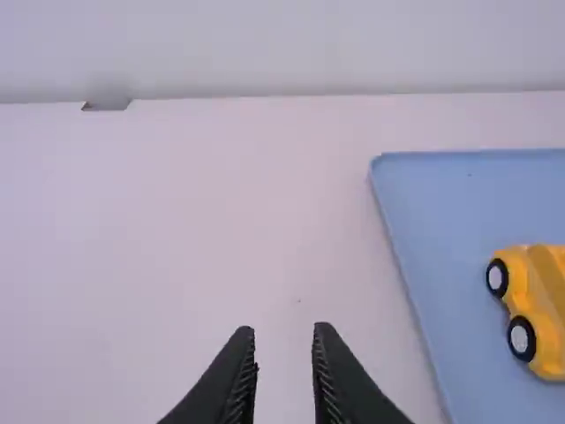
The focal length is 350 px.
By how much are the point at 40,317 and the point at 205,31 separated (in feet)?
1.317

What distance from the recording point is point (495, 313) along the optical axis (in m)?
0.253

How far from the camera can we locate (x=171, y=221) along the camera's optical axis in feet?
1.088

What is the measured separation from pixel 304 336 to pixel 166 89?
442 millimetres

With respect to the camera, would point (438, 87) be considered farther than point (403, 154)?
Yes

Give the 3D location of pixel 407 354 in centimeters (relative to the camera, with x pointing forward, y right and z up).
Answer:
(23.9, 8.6, -9.6)

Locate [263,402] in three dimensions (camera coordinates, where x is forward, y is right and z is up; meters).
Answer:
(0.218, -0.013, -0.118)

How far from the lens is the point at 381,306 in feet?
0.872

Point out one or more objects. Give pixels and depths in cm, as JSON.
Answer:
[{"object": "wheels", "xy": [522, 337], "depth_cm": 22.5}]

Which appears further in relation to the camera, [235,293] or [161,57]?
[161,57]

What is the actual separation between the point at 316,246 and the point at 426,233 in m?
0.100

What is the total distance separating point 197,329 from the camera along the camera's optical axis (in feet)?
0.833

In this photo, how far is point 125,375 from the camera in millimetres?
230

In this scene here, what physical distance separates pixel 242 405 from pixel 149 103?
0.509m

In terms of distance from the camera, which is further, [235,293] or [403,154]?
[403,154]

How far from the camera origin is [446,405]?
0.695 feet

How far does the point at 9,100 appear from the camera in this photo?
1.755ft

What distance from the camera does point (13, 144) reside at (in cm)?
42.6
